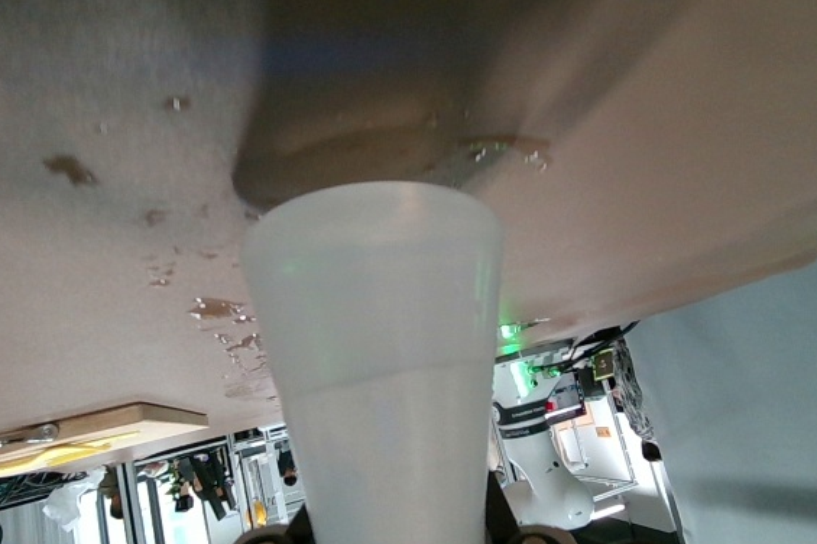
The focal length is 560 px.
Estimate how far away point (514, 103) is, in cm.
12.8
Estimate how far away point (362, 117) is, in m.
0.12
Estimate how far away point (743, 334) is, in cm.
165.7
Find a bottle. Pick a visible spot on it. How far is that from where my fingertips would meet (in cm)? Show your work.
Where the fingertips would meet: at (411, 492), depth ≈ 16.4 cm
Bottle: at (381, 346), depth ≈ 11.6 cm
Forward = object depth − fingertip depth = 11.6 − 16.4 = -4.8 cm
Right of the fingertips ≈ -0.3 cm
Down from the fingertips ≈ -4.8 cm
Distance = √(forward² + right² + down²) = √((-4.8)² + (-0.3)² + (-4.8)²) = 6.8 cm
